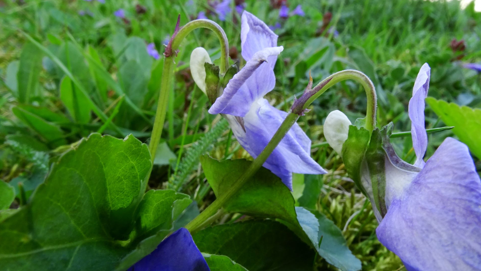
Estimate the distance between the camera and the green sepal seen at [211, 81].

6.6 cm.

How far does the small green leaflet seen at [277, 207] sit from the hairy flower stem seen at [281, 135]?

1.0 cm.

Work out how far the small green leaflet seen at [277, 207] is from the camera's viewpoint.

6.4 cm.

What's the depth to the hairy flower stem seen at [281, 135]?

6.0 cm.

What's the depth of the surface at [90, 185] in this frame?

5.4 cm.

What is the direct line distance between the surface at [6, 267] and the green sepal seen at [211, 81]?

3.2 cm.

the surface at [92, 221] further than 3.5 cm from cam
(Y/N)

Y.

